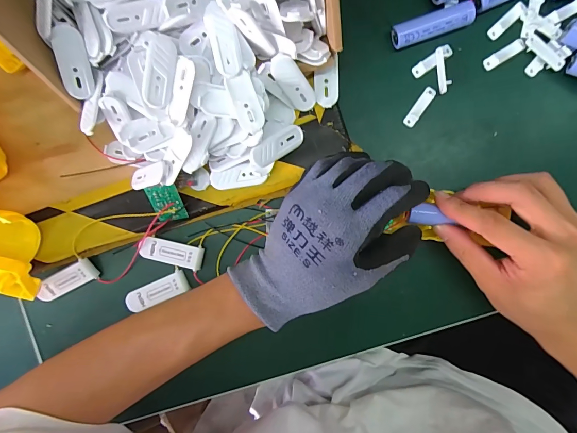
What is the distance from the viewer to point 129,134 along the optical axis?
0.889 ft

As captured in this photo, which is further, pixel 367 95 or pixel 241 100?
pixel 367 95

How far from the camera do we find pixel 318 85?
0.283 meters

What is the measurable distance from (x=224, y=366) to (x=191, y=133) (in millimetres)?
225

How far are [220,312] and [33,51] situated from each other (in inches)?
8.54

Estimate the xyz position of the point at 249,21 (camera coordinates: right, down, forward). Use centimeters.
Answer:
(-2.6, -13.2, 23.2)

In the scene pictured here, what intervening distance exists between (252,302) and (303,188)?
0.306ft

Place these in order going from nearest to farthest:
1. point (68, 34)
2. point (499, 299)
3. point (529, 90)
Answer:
point (68, 34) → point (499, 299) → point (529, 90)

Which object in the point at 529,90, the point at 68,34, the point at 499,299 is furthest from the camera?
the point at 529,90

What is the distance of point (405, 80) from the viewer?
0.295 meters

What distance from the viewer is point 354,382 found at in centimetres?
39.3

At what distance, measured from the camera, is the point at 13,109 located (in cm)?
29.4

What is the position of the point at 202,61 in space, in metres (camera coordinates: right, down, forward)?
(-0.063, -0.113, 0.251)

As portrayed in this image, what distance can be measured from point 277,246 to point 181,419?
0.456m

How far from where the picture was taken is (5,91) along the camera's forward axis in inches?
11.64

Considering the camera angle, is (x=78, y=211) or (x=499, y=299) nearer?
(x=499, y=299)

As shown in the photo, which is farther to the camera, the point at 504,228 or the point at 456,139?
the point at 456,139

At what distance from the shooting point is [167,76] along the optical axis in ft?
0.822

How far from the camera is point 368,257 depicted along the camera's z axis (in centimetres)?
25.2

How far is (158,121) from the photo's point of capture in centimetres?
26.6

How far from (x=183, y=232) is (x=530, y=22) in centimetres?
34.8

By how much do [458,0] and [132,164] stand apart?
0.311 meters

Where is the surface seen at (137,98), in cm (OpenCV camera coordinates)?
(-11.1, -8.7, 25.6)
